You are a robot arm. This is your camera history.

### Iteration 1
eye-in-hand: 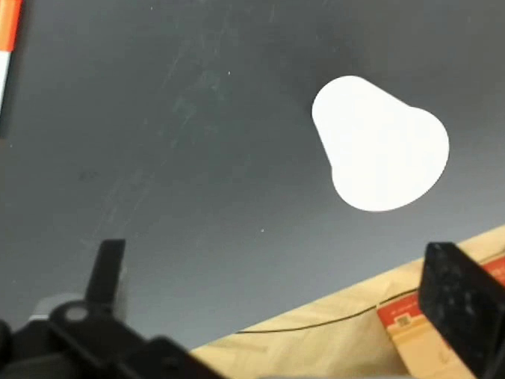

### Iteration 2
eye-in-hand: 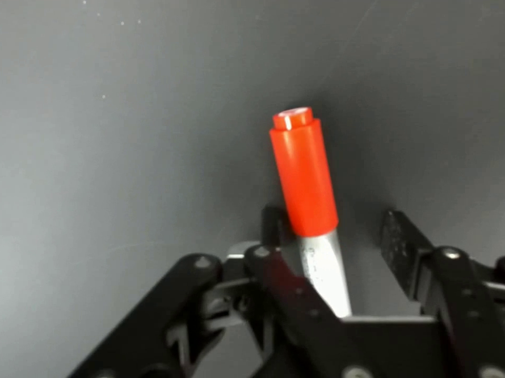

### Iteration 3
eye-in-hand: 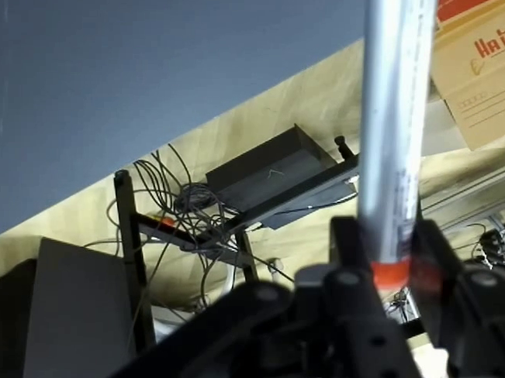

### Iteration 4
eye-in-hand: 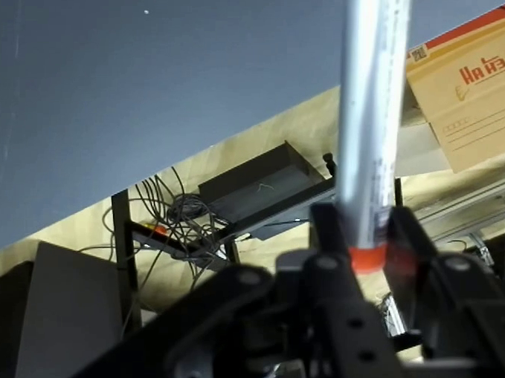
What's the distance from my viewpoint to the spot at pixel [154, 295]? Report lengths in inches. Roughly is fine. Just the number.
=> 100
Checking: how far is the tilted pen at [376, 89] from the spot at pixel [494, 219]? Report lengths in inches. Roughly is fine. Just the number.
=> 110
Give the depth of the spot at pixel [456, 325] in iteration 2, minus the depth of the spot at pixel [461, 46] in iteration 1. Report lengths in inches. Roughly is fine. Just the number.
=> -17
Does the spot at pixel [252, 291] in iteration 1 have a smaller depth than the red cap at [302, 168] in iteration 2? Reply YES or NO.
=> NO
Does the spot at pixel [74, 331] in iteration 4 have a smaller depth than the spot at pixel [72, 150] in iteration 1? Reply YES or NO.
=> NO
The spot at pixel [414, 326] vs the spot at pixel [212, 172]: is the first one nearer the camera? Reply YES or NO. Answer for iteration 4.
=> YES
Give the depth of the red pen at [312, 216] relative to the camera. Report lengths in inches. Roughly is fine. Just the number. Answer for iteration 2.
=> 6
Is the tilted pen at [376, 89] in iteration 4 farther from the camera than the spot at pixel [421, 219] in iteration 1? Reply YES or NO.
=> NO
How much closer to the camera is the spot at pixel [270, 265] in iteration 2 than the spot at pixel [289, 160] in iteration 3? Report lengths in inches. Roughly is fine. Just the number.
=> 63
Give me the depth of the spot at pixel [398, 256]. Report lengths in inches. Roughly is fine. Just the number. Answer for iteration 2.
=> 6
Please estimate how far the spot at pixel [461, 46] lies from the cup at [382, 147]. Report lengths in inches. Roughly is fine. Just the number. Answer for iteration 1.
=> 6
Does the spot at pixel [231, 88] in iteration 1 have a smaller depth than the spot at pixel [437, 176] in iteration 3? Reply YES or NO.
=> YES
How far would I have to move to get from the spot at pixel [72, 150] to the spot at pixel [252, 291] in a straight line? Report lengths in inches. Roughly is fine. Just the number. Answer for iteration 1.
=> 10
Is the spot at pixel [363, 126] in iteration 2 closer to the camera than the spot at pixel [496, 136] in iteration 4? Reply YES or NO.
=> YES
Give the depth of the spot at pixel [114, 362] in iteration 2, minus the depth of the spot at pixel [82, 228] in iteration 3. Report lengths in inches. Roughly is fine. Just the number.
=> -77
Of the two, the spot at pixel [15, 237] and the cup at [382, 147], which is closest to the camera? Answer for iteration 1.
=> cup at [382, 147]
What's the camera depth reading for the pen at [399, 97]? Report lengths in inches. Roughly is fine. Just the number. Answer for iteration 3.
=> 5
